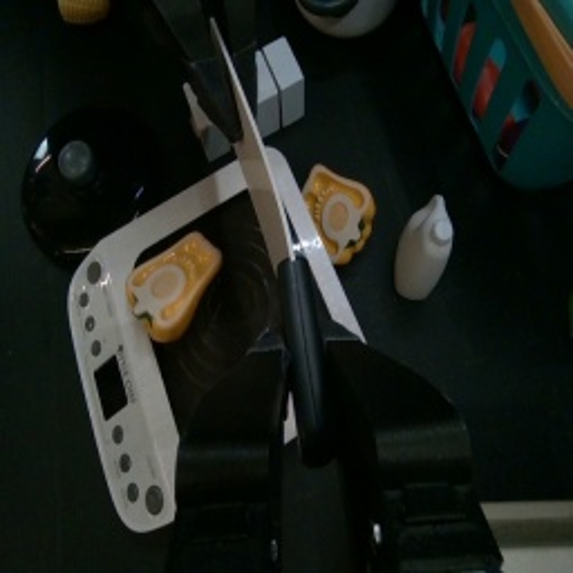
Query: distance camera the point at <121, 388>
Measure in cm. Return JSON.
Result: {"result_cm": 22.4}
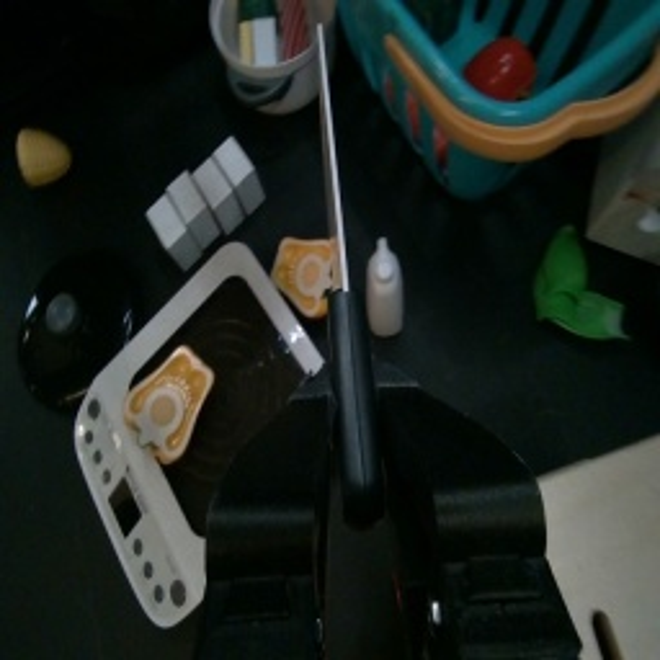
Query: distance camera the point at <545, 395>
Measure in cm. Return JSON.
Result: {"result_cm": 29.6}
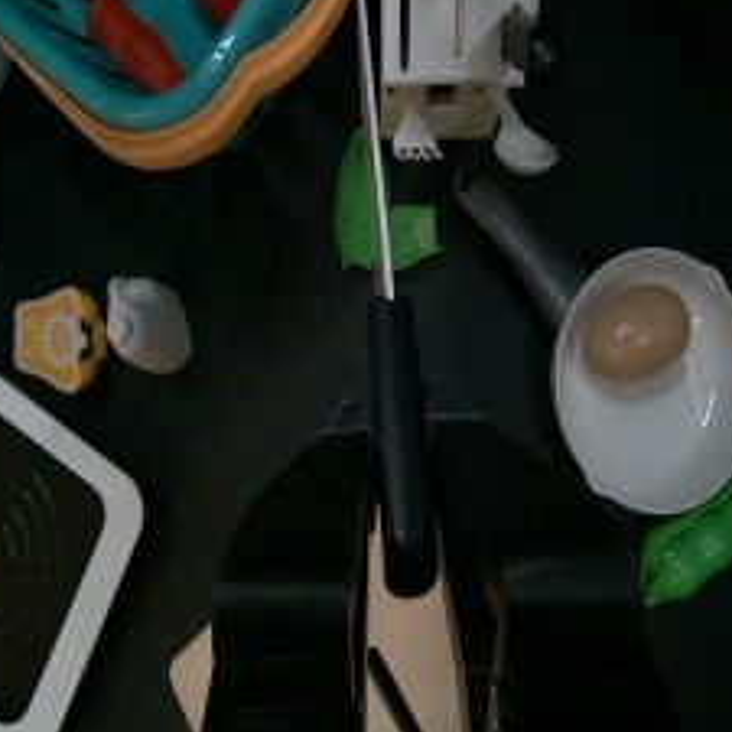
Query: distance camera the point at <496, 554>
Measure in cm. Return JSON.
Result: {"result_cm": 7.6}
